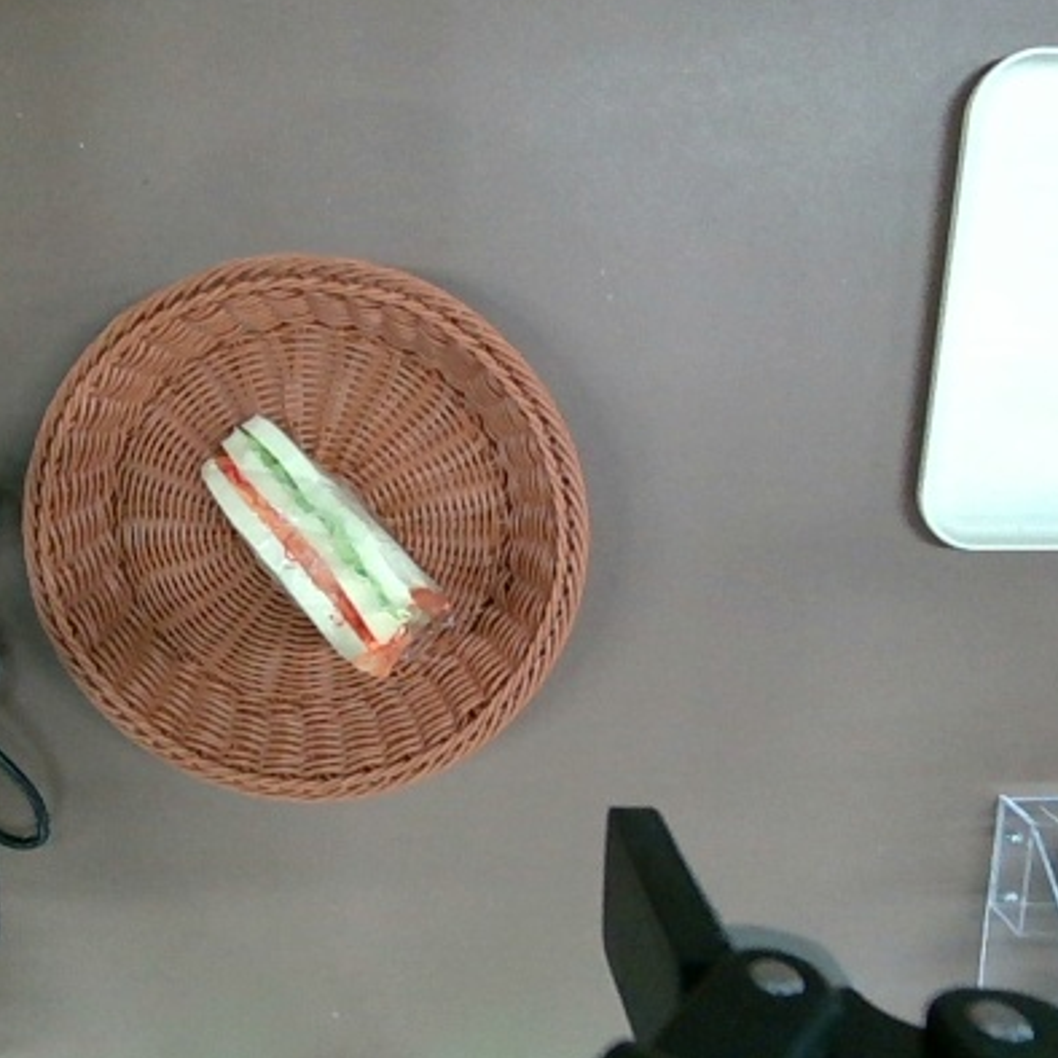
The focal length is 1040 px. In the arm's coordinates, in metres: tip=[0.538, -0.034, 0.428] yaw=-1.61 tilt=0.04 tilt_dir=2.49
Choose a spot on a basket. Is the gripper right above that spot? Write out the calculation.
Basket: at (393, 385)
Spot straight below the gripper: (375, 436)
Offset right in the image ≈ 0.010 m
Offset up in the image ≈ 0.027 m
Image right, in the arm's axes = (cos(yaw), sin(yaw)) = (cos(-1.61), sin(-1.61)) = (-0.039, -0.999)
Image up, in the arm's axes = (-sin(yaw), cos(yaw)) = (0.999, -0.039)
Move = offset right · image right + offset up · image up = 0.010 · (-0.039, -0.999) + 0.027 · (0.999, -0.039) = (0.027, -0.011) m
Target = tip + move = (0.538, -0.034) + (0.027, -0.011) = (0.565, -0.045) m
Distance to move = √(0.027² + (-0.011)²) = 0.029 m
Lined up (within 0.02 m)? 0.029 ≥ 0.02, so no
